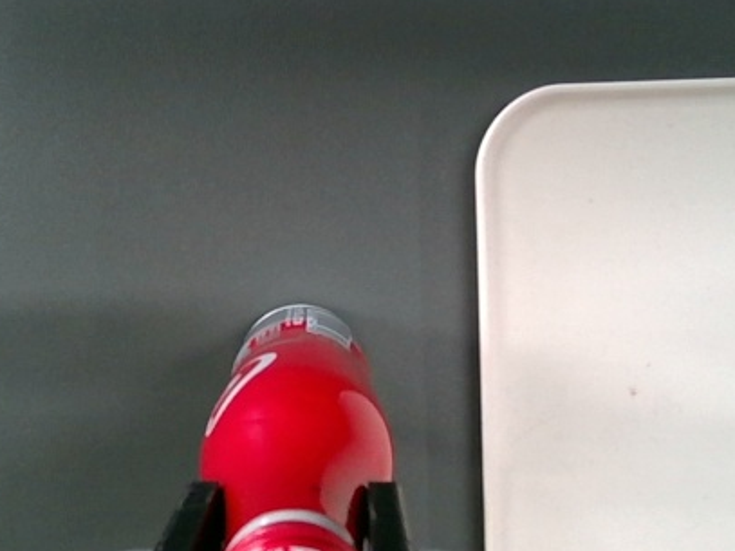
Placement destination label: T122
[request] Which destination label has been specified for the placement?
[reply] T122
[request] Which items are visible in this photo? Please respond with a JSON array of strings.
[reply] ["red bottle", "cream-white tray", "black gripper fingers", "dark grey surface"]
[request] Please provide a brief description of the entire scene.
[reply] A red bottle with white markings and a silver-grey band is positioned between two black gripper fingers at the lower edge of the view. A cream-white tray with a rounded corner lies to the right. Both are seen against a plain dark grey surface.
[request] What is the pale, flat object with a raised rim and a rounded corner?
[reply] A cream-white tray
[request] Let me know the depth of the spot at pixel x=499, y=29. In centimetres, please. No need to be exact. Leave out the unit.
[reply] 29
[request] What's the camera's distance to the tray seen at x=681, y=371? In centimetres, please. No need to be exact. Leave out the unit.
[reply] 31
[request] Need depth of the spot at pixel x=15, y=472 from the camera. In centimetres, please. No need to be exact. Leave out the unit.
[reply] 28
